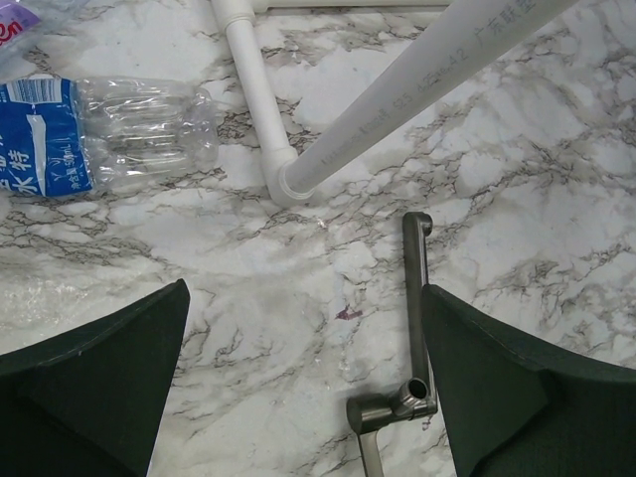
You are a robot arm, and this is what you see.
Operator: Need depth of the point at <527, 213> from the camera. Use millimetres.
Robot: Estimated at 466 millimetres.
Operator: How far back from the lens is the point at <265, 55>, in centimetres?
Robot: I'd estimate 37.2 centimetres.
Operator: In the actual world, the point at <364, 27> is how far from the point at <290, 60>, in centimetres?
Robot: They're about 10.0 centimetres apart.
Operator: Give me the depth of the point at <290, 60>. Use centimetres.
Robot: It's 38.1 centimetres away.
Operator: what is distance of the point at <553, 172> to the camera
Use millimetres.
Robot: The point at <553, 172> sits about 491 millimetres away.
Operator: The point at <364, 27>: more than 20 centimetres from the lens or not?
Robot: Yep.
